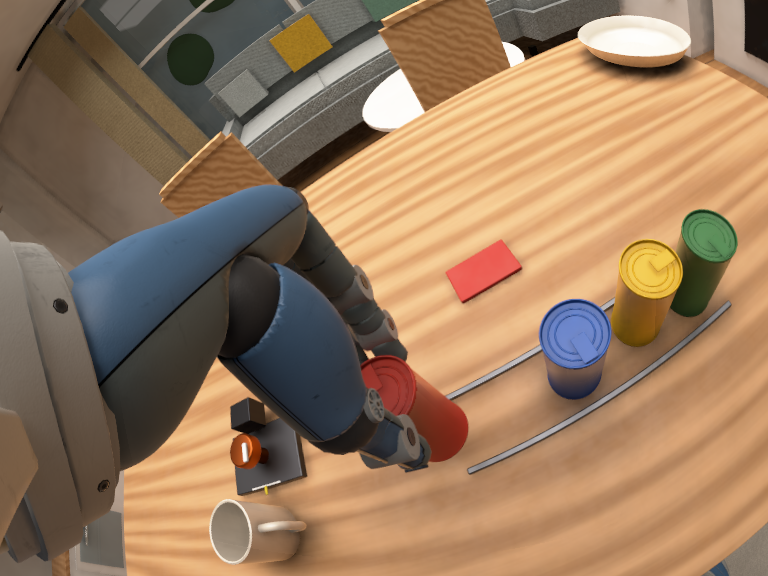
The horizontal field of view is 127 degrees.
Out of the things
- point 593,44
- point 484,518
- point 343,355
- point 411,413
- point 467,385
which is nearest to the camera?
point 343,355

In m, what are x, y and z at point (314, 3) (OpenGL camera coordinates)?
(-0.517, 2.115, -1.930)

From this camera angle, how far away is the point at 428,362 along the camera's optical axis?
42.3 centimetres

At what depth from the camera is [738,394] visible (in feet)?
0.69

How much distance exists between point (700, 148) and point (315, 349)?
0.62 metres

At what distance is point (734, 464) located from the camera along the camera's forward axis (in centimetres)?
18.0

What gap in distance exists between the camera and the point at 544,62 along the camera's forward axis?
65.3 cm

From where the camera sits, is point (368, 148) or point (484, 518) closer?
point (484, 518)

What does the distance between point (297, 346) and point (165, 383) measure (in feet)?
0.17

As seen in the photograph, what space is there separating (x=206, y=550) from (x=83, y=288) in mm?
607

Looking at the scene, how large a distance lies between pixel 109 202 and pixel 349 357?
4.16 meters

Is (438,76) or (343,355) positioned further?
(438,76)

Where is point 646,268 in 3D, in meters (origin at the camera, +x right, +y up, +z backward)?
(0.228, 0.017, -0.241)

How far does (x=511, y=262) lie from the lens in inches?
16.87

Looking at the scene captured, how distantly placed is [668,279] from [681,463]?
184 millimetres

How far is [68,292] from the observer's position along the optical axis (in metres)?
0.06

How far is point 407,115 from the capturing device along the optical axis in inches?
56.61

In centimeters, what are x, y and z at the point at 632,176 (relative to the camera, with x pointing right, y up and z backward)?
(36.6, 16.4, -40.0)

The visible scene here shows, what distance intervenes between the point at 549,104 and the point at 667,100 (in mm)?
246

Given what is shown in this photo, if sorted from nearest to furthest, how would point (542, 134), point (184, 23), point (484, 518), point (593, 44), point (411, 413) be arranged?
point (411, 413), point (484, 518), point (542, 134), point (593, 44), point (184, 23)

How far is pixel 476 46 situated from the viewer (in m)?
1.06

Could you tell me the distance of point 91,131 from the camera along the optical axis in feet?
7.49

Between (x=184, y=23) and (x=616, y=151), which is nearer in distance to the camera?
(x=616, y=151)
